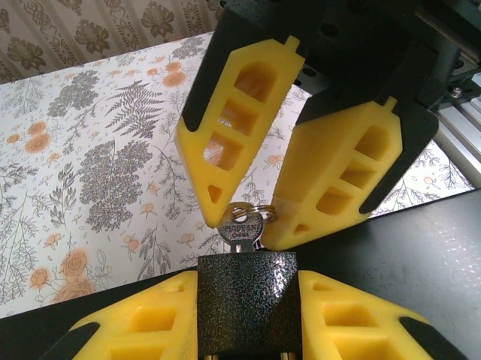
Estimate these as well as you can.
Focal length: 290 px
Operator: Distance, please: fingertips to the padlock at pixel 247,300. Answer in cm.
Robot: 1.0 centimetres.
